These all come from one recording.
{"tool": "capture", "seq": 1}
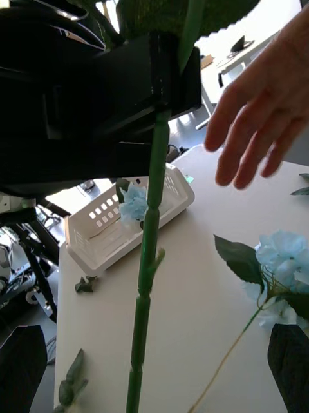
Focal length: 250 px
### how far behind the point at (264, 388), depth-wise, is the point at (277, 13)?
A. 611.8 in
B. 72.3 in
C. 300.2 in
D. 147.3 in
B

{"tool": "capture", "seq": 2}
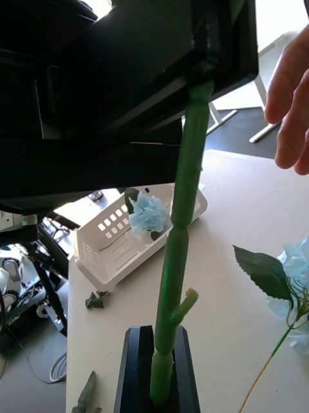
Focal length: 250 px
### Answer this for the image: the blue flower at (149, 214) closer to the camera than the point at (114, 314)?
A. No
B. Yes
A

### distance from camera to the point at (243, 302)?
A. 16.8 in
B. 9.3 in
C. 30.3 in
A

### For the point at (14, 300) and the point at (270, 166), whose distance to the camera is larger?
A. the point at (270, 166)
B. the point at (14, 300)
B

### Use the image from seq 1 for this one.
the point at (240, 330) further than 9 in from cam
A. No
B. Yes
B

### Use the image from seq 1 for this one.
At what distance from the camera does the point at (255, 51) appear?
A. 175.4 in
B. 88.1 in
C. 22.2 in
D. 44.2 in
B

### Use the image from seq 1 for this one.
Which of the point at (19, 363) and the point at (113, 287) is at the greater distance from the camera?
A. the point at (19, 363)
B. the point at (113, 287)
B

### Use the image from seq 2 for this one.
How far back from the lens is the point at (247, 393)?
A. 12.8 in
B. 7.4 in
A

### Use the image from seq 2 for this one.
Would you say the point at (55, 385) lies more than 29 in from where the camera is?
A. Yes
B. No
A

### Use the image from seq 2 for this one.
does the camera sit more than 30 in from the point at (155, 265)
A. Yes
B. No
B

